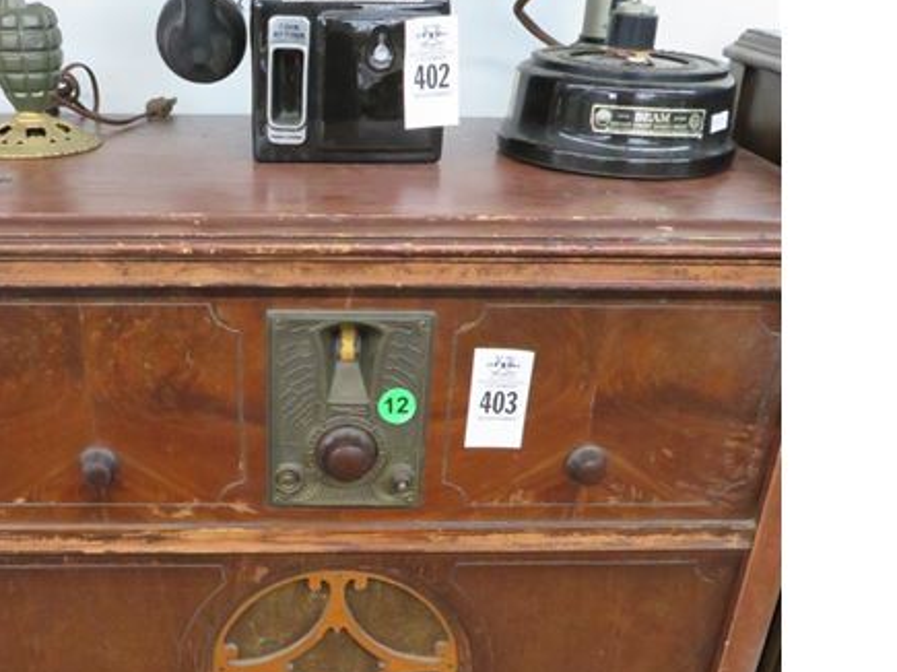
**Question:** Estimate the physical length of the auction tag at (432, 73) from the picture.
Options: 16.5 cm | 4.4 cm | 8.5 cm
**Answer:** 8.5 cm

**Question:** Does the auction tag at (432, 73) fit in 5.9 cm of space side to side?
Options: Yes | No
**Answer:** Yes

**Question:** How far off is the cabinet front panel at (223, 417) from whoever took this picture?
Options: 104.7 cm | 185.2 cm
**Answer:** 104.7 cm

